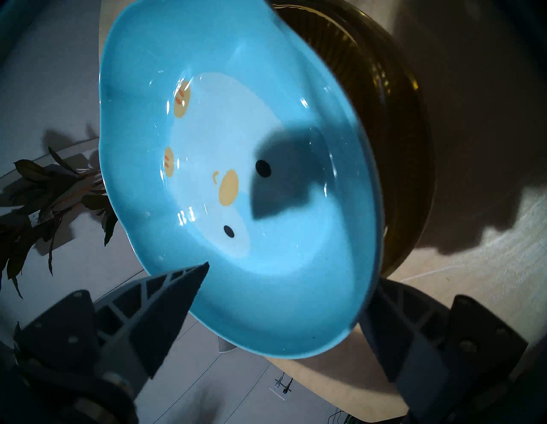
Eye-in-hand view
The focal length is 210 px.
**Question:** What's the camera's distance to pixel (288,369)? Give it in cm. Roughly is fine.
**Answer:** 32

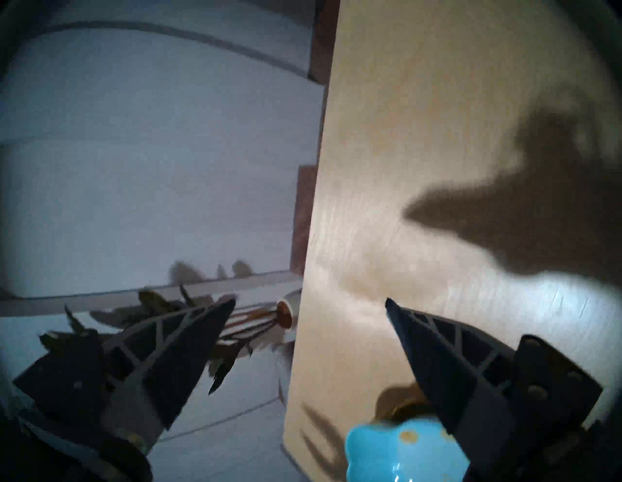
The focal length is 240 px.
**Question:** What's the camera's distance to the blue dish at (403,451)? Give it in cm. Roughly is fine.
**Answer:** 25

